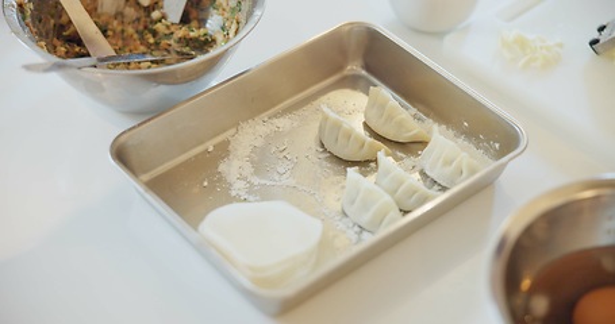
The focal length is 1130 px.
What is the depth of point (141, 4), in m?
1.003
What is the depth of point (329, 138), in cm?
93.3
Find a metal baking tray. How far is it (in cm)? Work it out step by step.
Position in the image: (298, 149)
Edges: (135, 181), (496, 108)
Apparent size = sqrt((496 - 135)^2 + (181 - 108)^2) = 368 px
Physical size ≈ 30.7 cm
Distance = focal length * physical size / apparent size = 1130 * 30.7 / 368 = 94.3 cm
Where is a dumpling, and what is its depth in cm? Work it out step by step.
Position in the image: (391, 118)
Edges: (368, 97), (426, 141)
Apparent size = sqrt((426 - 368)^2 + (141 - 97)^2) = 73 px
Physical size ≈ 6.1 cm
Distance = focal length * physical size / apparent size = 1130 * 6.1 / 73 = 94.4 cm
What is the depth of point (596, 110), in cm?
96.5
